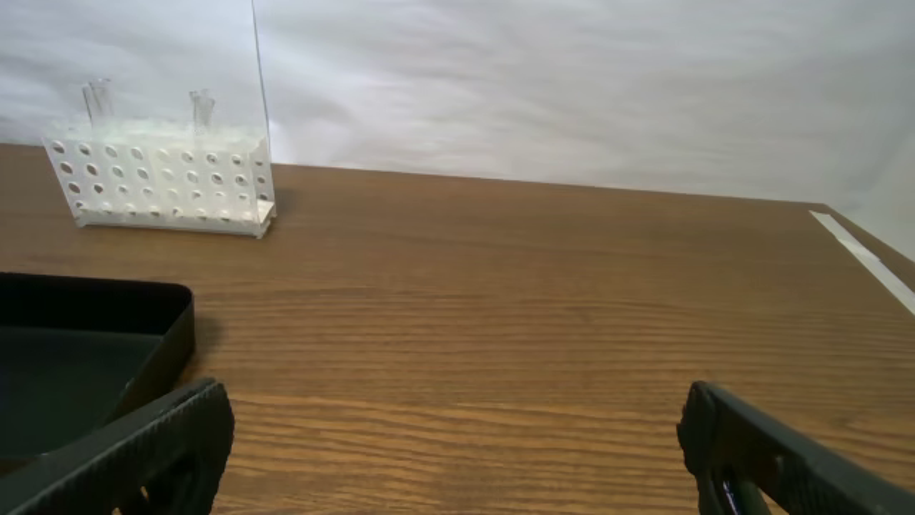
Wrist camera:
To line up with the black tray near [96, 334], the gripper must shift left.
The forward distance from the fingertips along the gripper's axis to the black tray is 192 millimetres.
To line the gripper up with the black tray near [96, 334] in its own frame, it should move 262 millimetres to the left and 130 millimetres down.
